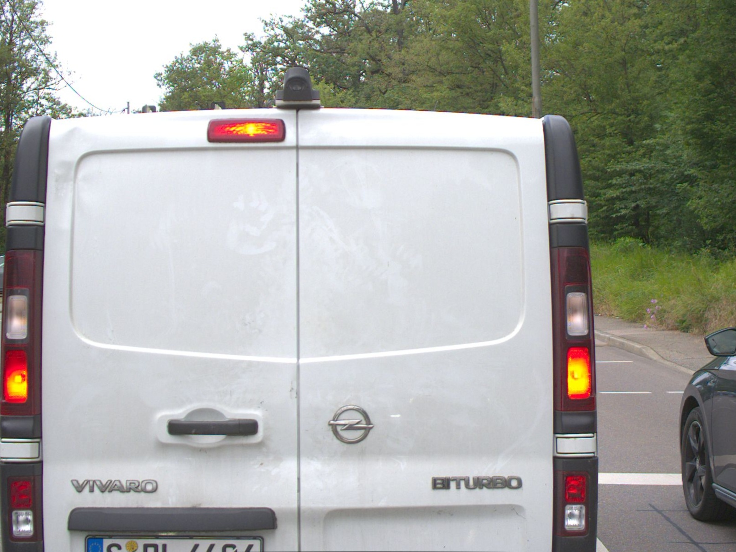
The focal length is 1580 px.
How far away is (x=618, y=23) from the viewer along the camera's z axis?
41.1 meters

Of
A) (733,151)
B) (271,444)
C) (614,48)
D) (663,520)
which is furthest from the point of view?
(614,48)

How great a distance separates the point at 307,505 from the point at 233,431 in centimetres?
31

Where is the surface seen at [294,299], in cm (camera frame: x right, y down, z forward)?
(-22, 7, 463)

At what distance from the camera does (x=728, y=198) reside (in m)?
35.0

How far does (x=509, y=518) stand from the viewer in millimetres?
4667

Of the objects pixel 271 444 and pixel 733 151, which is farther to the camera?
pixel 733 151

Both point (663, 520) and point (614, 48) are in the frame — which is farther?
point (614, 48)

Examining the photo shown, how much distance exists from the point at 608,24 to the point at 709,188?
6663mm

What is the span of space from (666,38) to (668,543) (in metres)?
36.1

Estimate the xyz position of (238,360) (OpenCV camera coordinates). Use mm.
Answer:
(-377, 246, 4588)

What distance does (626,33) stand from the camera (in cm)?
4115

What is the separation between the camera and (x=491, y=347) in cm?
466

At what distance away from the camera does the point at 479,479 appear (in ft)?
15.2

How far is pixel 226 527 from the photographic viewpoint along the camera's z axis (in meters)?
4.61

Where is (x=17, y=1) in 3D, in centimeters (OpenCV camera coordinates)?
(-1490, -1159, 6683)

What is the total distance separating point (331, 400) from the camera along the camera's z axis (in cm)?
462

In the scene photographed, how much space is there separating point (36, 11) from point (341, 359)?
6358 cm

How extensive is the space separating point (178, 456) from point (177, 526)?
0.67 feet

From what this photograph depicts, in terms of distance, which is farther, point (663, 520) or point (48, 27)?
point (48, 27)

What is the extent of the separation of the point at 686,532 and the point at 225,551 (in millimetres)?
4496

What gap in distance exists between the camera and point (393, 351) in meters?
4.62

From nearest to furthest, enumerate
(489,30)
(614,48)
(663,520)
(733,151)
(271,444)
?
(271,444) < (663,520) < (733,151) < (614,48) < (489,30)
